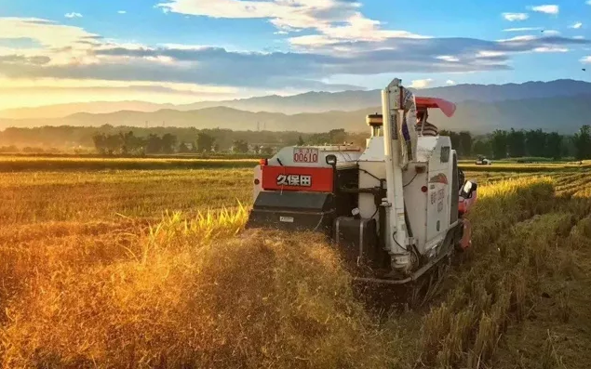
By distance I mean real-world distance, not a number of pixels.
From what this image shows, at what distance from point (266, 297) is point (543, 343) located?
10.1 ft

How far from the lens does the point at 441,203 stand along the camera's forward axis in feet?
28.8

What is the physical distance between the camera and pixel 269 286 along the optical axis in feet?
19.0

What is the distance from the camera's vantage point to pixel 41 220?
49.1 ft

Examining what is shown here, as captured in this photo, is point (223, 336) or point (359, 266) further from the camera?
point (359, 266)

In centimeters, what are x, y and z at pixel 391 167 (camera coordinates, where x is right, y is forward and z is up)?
(109, 743, 19)

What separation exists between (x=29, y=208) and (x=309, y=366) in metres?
13.1

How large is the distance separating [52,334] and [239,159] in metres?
47.2

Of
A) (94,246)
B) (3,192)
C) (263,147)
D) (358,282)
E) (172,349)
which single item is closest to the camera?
(172,349)

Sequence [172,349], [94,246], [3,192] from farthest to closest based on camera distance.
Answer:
[3,192] > [94,246] > [172,349]

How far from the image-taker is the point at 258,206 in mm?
7449

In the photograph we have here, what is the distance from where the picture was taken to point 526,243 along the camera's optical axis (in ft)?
38.7

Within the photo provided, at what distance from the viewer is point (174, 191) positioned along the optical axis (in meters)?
21.7

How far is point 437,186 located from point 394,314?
1.96 metres

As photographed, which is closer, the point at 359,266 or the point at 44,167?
the point at 359,266

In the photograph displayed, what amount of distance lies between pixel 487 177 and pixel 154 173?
17.8 meters

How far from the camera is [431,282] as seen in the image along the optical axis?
867 centimetres

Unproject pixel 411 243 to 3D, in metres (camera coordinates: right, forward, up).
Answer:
(1.37, 7.66, -0.70)

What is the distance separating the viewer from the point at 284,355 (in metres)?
5.30

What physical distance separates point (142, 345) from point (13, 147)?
222 feet

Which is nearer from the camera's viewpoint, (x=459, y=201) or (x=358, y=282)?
(x=358, y=282)

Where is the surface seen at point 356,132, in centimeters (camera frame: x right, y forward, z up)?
(89, 948, 76)

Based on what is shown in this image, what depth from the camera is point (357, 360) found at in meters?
5.50
